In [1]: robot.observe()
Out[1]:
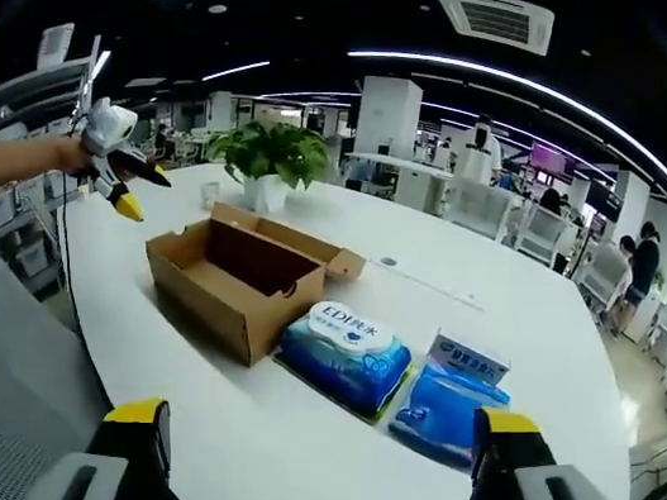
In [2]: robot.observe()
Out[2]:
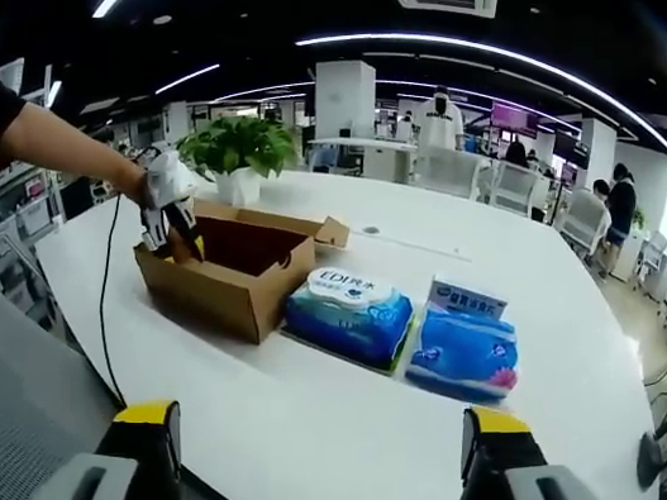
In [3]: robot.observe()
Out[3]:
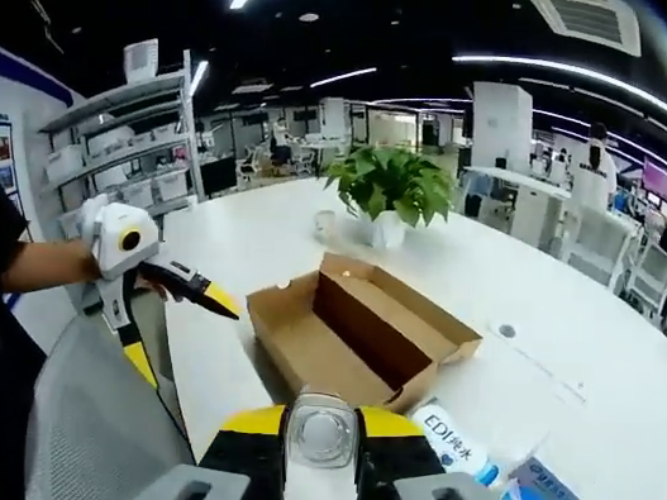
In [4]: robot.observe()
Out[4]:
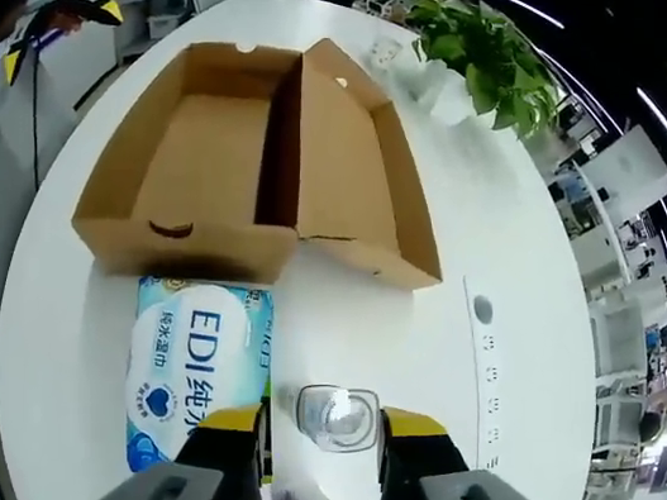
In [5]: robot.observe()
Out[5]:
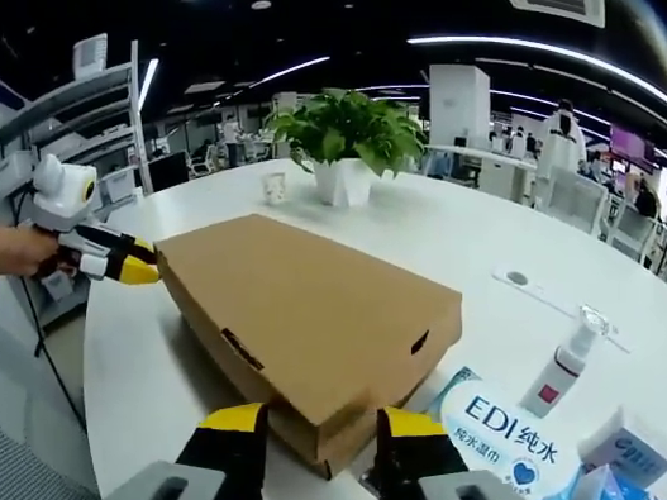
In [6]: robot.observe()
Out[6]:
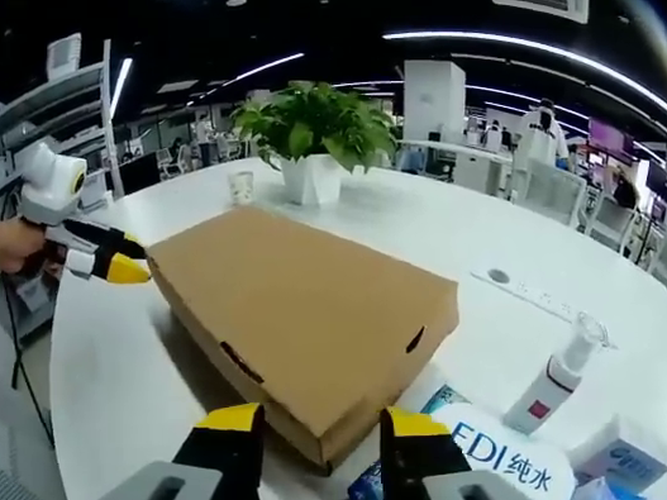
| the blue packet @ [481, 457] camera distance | 9 centimeters |
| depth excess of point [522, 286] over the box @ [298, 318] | 19 centimeters |
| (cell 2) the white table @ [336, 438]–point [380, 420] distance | 5 centimeters |
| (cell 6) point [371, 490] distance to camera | 9 centimeters |
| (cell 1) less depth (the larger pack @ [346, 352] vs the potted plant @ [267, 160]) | the larger pack |
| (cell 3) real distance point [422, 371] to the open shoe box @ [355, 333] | 17 centimeters |
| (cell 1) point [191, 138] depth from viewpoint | 521 centimeters |
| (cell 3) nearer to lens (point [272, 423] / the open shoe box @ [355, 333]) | point [272, 423] |
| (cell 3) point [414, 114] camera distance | 559 centimeters |
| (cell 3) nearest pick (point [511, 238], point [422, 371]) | point [422, 371] |
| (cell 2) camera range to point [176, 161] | 32 centimeters |
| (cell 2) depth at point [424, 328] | 28 centimeters |
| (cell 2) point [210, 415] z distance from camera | 22 centimeters |
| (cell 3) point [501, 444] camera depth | 25 centimeters |
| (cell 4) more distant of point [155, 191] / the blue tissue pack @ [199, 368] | point [155, 191] |
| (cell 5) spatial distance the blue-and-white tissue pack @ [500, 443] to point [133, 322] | 43 centimeters |
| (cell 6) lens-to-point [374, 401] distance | 11 centimeters |
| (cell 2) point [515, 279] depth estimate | 48 centimeters |
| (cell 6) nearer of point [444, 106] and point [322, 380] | point [322, 380] |
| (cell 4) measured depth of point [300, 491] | 15 centimeters |
